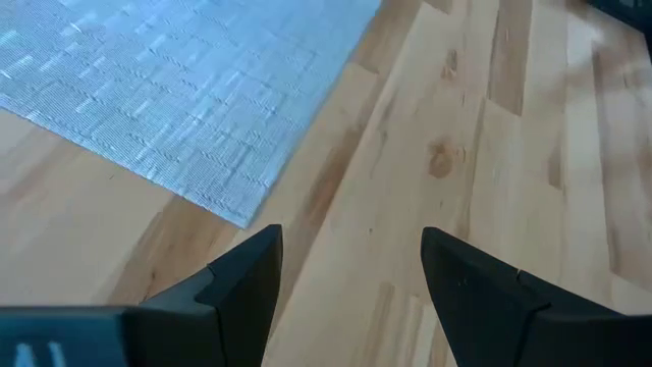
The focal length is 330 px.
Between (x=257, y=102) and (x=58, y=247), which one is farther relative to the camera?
(x=257, y=102)

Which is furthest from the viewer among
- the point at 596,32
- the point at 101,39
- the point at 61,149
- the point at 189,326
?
the point at 596,32

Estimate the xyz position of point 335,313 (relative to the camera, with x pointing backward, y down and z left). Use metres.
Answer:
(-0.189, 0.073, -0.004)

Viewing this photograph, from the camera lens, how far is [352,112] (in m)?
0.261

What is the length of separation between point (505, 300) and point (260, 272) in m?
0.053

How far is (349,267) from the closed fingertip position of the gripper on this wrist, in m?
0.099

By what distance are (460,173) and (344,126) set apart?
0.328 ft

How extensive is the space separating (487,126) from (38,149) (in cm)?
32.9

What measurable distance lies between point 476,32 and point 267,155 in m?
0.290

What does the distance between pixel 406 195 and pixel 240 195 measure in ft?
0.381

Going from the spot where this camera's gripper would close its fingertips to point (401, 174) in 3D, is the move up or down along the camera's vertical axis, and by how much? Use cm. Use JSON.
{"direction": "up", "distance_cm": 2.8}

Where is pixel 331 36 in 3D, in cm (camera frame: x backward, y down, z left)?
(-29.5, -13.5, -0.3)

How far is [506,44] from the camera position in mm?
369

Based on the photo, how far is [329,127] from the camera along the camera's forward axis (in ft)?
0.813

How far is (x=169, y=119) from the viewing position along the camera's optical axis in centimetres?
21.5

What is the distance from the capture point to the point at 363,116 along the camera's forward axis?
261 mm

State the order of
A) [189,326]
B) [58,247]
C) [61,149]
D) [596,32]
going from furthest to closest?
[596,32], [61,149], [58,247], [189,326]

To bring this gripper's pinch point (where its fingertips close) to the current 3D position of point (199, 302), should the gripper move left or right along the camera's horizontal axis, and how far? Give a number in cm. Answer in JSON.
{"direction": "left", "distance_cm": 3.3}

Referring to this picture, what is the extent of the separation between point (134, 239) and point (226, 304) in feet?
0.479

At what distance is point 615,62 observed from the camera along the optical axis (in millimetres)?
419

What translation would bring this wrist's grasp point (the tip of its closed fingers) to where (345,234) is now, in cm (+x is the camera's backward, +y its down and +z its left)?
(-10.3, 1.2, -0.1)

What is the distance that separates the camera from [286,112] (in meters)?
0.244

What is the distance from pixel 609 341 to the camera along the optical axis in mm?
44

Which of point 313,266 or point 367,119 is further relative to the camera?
point 367,119

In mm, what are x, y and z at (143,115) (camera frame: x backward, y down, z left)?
(-212, -46, 120)

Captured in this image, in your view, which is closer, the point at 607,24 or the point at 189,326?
the point at 189,326

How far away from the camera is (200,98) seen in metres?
0.229
